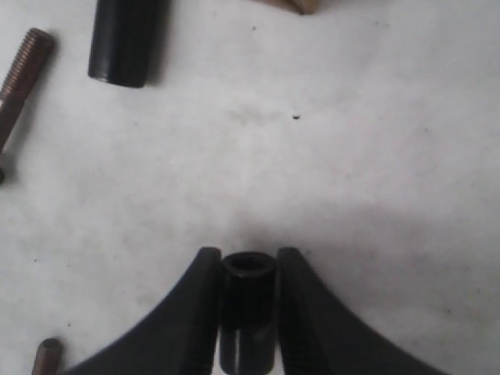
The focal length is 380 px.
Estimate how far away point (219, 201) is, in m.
0.129
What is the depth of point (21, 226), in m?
0.166
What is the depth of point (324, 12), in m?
0.108
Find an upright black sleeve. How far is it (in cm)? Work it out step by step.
Location: (248, 312)
Edge pixels: (220, 313), (276, 313)
Span in the image = 276 - 220 = 56 px
Physical span: about 1.6 cm
Distance = focal length * physical span / span in the image = 380 * 1.6 / 56 = 10.9 cm
